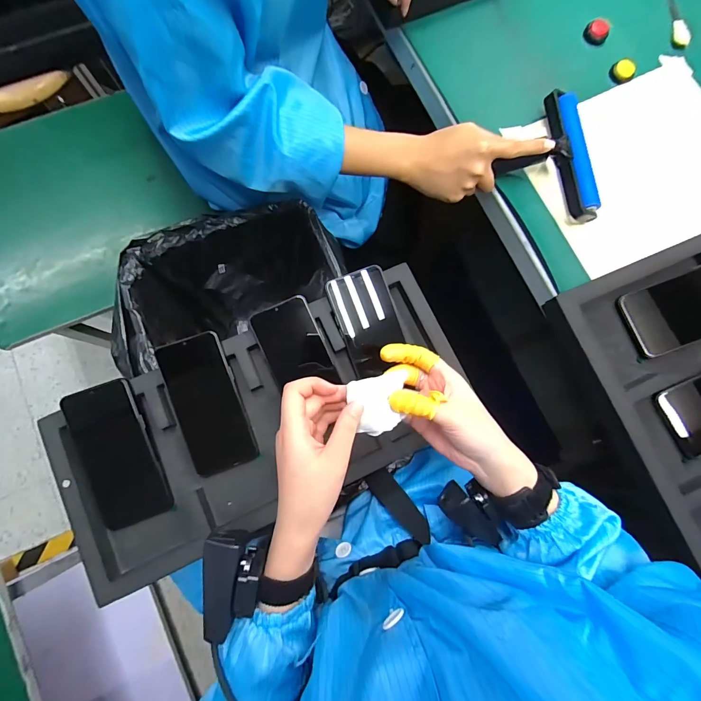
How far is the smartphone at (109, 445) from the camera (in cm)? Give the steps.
Edge pixels: (88, 388), (141, 522)
True size across the line of sight ≈ 16.6 cm
Apparent size = √((141 - 88)² + (522 - 388)²) = 144 px
Focal length ≈ 350 px
Distance from the camera = focal length × true size / apparent size = 350 × 16.6 / 144 = 40.3 cm
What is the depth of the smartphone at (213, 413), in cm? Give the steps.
Edge pixels: (184, 339), (230, 468)
True size across the line of sight ≈ 16.6 cm
Apparent size = √((230 - 184)² + (468 - 339)²) = 137 px
Distance from the camera = focal length × true size / apparent size = 350 × 16.6 / 137 = 42.4 cm
